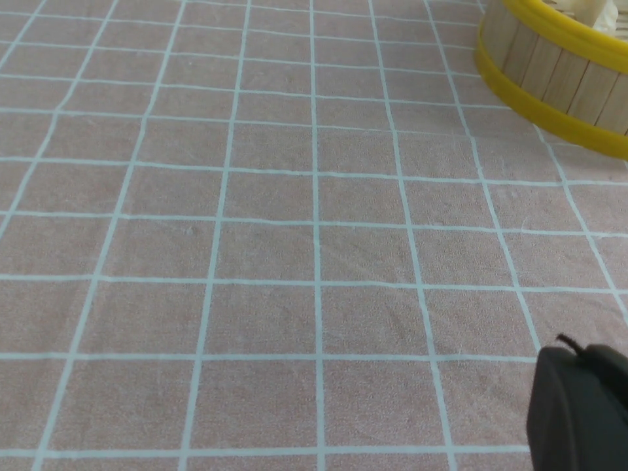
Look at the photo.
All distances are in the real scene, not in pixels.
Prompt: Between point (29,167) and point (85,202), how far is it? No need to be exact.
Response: 4 cm

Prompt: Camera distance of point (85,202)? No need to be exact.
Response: 29 cm

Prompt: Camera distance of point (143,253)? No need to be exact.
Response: 27 cm

